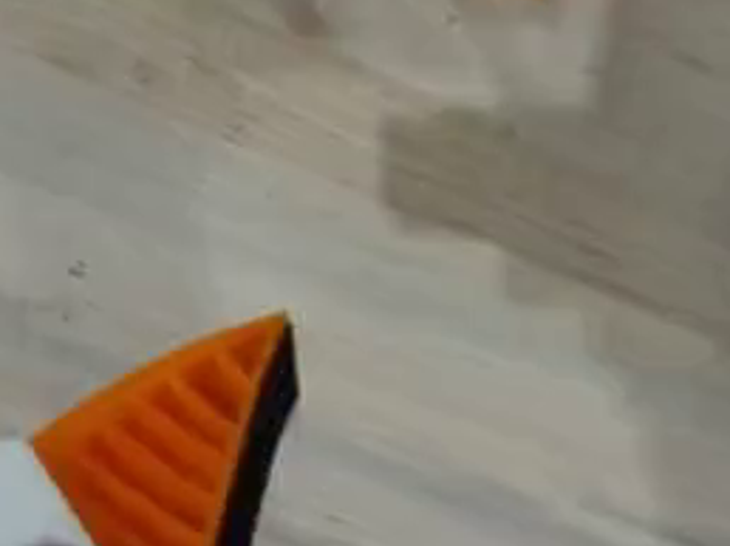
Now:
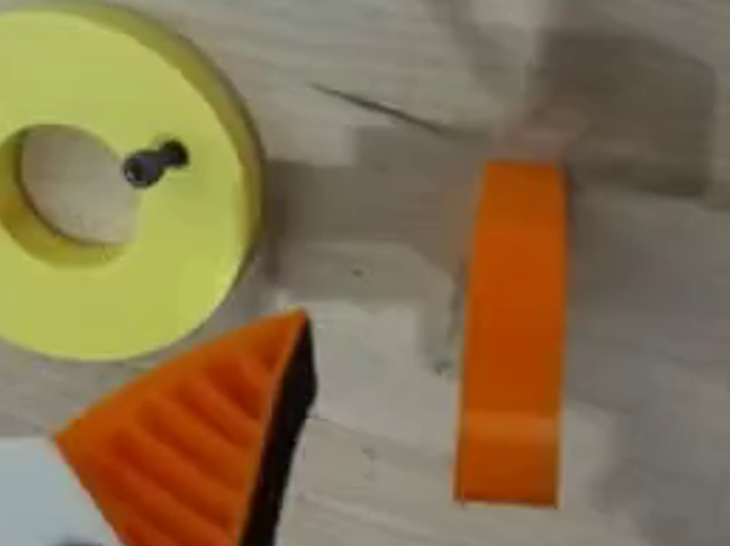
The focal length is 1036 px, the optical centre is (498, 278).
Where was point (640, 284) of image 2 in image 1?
out of view
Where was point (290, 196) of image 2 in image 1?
out of view
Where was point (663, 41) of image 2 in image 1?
out of view
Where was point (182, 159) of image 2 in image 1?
out of view
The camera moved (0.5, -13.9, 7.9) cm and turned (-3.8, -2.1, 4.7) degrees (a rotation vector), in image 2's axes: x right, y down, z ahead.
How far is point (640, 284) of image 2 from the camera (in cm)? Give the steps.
Match in image 1: out of view, so can't triangulate
Estimated depth ≈ 27.0 cm
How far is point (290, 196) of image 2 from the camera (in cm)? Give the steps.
Match in image 1: out of view, so can't triangulate
Estimated depth ≈ 26.3 cm
